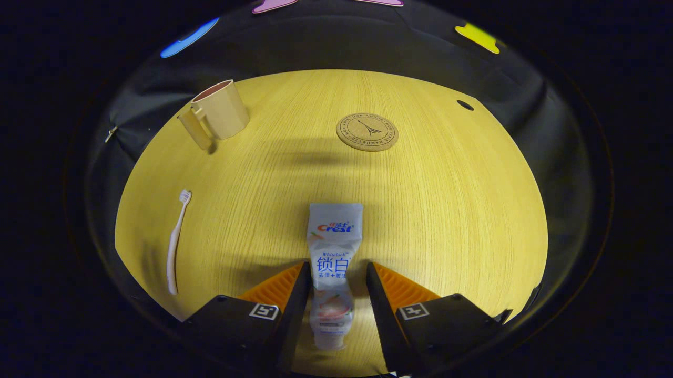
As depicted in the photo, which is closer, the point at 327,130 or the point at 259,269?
the point at 259,269

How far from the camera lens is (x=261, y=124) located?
0.781 feet

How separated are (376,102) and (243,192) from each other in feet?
0.929

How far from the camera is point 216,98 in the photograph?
0.506 ft

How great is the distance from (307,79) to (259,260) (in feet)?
1.501

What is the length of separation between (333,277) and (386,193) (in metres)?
0.111

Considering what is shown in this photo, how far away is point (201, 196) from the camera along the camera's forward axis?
0.173m

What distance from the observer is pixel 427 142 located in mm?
217

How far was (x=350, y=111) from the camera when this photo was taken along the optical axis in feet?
0.819

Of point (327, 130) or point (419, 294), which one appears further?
point (327, 130)

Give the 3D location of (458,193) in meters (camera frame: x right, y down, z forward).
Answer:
(0.154, 0.000, 0.176)

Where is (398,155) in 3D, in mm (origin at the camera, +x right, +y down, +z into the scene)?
(79, -56, 202)

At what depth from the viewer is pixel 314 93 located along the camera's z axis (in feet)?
0.940

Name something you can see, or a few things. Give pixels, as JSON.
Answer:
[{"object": "tube", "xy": [334, 247]}]

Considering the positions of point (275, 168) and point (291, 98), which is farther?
point (291, 98)

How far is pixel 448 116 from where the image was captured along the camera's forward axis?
0.860ft

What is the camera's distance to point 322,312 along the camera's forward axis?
0.317 ft
